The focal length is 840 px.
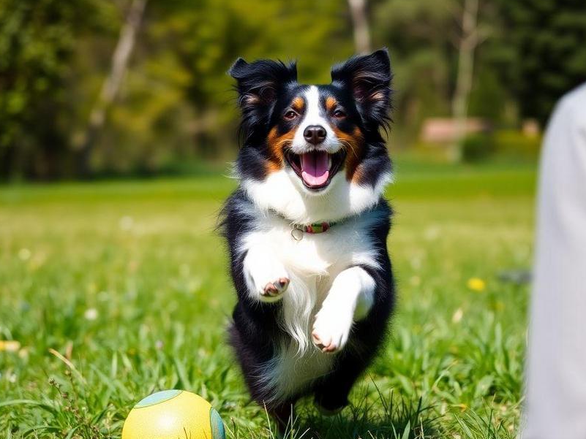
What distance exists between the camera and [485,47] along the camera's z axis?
142 ft

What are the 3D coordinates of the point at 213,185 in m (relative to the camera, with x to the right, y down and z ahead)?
(-2.29, -1.00, 24.16)

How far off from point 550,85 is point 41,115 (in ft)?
75.6

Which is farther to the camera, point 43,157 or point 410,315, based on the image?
point 43,157

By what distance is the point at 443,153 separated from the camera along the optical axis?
1606 inches

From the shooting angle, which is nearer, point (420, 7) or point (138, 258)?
point (138, 258)

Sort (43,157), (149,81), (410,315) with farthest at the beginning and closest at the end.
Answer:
(149,81), (43,157), (410,315)

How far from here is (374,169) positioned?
3.14 m

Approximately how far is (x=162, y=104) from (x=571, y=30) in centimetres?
1896

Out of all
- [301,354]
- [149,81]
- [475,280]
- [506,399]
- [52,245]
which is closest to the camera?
[301,354]

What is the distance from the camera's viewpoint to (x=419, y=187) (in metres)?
22.7

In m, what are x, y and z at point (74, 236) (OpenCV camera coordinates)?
(-2.72, 0.21, 10.38)

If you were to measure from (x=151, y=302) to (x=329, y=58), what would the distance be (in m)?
33.4

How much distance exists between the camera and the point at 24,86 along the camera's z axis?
2530cm

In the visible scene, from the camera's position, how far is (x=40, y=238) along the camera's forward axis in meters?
10.0

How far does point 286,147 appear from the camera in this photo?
3.05m

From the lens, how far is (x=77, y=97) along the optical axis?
3031 centimetres

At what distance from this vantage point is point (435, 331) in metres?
4.61

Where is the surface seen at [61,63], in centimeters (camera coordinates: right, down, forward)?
(-713, -482, 2559)

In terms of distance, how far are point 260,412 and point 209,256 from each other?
5.03 meters

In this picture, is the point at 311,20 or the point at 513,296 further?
the point at 311,20

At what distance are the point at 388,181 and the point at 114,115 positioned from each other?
29629 mm

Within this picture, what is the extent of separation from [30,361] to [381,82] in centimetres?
225
